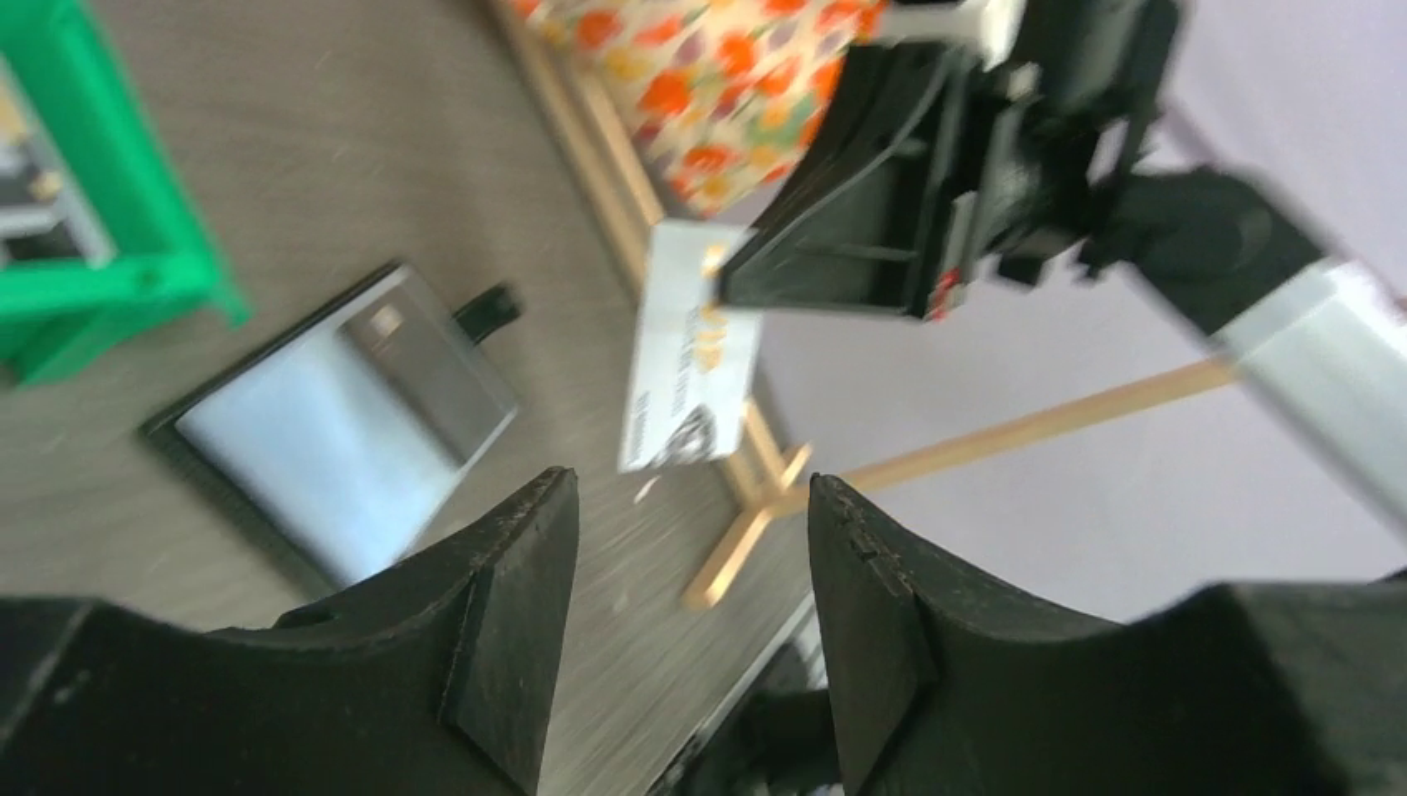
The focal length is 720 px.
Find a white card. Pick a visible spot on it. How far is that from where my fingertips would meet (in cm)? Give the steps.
Where the fingertips would meet: at (691, 488), depth: about 14.9 cm
White card: at (696, 335), depth: about 24.8 cm
Forward = object depth - fingertip depth = 24.8 - 14.9 = 9.9 cm
Right of the fingertips: about 0.0 cm
Down from the fingertips: about -4.1 cm
Total distance = sqrt(forward^2 + right^2 + down^2) = sqrt(9.9^2 + 0.0^2 + (-4.1)^2) = 10.7 cm
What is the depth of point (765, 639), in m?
0.564
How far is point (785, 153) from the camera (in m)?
0.600
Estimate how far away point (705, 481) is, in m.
0.569
